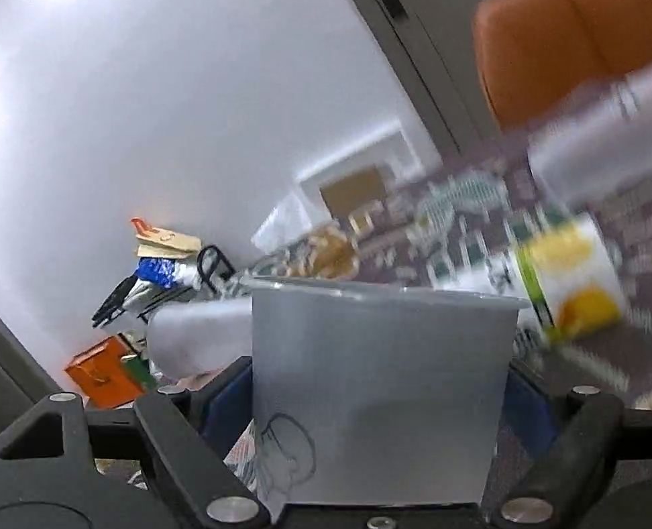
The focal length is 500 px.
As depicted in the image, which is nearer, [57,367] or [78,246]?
[78,246]

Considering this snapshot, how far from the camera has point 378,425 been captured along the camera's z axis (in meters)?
0.11

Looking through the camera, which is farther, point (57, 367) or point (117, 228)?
point (57, 367)

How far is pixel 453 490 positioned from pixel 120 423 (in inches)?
3.26

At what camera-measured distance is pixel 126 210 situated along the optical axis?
212.3cm

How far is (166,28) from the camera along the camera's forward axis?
171.1 cm

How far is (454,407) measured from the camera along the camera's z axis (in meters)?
0.11

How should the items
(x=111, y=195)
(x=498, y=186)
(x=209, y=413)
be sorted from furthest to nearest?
(x=111, y=195)
(x=498, y=186)
(x=209, y=413)

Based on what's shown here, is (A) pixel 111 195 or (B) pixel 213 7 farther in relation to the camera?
(A) pixel 111 195

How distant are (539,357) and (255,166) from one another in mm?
1774

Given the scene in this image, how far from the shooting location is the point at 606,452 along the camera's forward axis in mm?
68

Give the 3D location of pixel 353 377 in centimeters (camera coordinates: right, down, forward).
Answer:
(0.6, 2.6, 11.3)

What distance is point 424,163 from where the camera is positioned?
6.044 ft

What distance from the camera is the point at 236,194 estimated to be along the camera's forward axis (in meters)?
2.02

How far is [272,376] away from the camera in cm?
12.1

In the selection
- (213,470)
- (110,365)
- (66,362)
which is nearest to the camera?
(213,470)

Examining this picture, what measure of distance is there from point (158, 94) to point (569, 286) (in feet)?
6.30

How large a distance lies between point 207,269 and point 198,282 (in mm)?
85

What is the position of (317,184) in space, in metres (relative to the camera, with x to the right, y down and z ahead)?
(-0.034, -0.308, 1.925)

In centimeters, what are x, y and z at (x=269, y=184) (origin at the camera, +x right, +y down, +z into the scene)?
(-22.9, -32.0, 197.9)

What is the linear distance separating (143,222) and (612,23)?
6.405 ft

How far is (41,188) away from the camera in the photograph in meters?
2.11

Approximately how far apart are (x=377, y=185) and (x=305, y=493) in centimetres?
181.0
